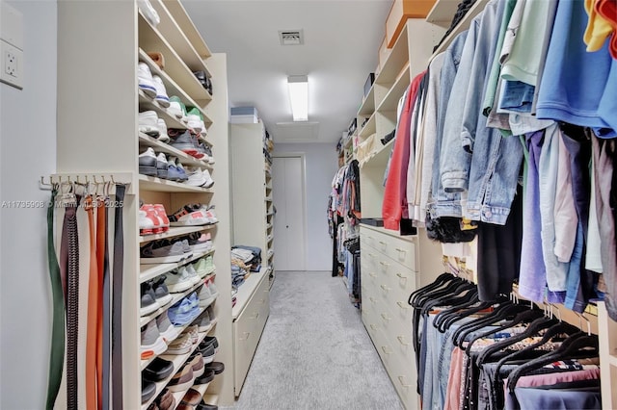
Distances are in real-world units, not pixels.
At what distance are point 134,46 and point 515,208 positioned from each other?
1296 millimetres

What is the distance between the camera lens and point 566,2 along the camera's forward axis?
478 mm

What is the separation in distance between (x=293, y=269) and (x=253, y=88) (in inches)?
129

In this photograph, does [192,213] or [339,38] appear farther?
[339,38]

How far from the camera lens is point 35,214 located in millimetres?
866

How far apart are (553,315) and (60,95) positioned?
68.8 inches

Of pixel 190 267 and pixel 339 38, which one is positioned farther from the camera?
pixel 339 38

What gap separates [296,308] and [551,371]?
9.15ft

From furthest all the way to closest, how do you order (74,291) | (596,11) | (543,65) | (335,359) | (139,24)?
(335,359)
(139,24)
(74,291)
(543,65)
(596,11)

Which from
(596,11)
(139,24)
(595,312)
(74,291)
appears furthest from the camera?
(139,24)

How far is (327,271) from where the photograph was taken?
5109mm

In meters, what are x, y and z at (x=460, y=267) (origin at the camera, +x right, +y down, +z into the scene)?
(0.69, 0.28, 1.30)

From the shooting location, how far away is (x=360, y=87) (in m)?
3.05

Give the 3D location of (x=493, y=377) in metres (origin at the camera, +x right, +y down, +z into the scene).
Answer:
(0.47, 0.44, 0.73)

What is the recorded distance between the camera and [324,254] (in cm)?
523

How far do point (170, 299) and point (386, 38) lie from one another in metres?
2.05

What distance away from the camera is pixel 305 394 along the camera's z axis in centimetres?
176

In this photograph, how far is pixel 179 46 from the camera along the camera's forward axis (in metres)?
1.47

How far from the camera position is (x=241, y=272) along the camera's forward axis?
2545mm

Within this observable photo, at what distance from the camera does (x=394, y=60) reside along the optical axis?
6.08 ft

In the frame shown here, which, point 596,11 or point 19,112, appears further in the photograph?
point 19,112

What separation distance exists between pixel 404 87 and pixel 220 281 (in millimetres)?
1620

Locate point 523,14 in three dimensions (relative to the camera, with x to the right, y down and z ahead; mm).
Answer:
(418, -369, 554)
